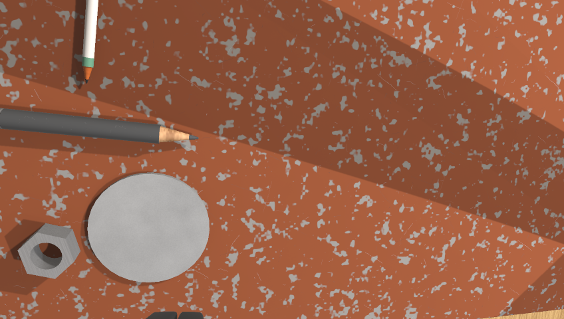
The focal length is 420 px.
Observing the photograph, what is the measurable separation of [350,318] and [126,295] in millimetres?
193

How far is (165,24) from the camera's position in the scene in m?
0.28

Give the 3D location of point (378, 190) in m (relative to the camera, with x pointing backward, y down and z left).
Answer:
(-0.346, 0.026, -0.080)

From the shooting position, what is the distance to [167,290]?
333mm

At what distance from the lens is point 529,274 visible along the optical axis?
399 mm

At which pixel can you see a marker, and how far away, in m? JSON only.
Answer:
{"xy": [88, 127], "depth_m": 0.278}

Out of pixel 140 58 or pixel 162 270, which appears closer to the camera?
pixel 140 58

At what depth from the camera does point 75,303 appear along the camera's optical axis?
321 mm

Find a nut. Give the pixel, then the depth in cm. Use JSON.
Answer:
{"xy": [44, 262], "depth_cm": 30.0}

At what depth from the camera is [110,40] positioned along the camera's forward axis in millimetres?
280

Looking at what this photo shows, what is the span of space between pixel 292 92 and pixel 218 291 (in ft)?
0.56

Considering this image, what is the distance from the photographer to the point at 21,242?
0.30 meters

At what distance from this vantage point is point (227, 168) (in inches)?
12.49

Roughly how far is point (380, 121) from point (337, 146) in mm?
39

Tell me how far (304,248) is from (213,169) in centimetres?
10.3

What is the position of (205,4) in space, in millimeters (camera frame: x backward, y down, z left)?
(-286, -107, 53)

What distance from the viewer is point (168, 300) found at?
335 millimetres

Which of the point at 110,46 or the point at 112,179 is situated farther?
the point at 112,179

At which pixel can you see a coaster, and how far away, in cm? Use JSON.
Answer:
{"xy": [148, 227], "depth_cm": 31.3}
